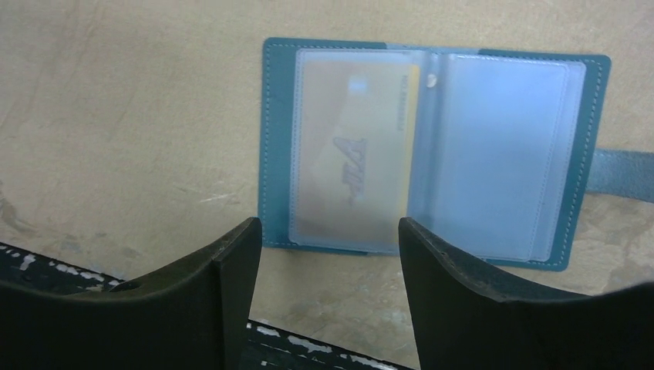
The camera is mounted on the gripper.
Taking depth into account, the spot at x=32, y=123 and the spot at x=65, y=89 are one inch apart.
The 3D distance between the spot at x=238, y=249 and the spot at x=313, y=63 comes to four inches.
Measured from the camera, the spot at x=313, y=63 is six inches away.
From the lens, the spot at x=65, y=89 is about seven inches away.
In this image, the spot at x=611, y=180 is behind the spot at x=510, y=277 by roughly three inches.
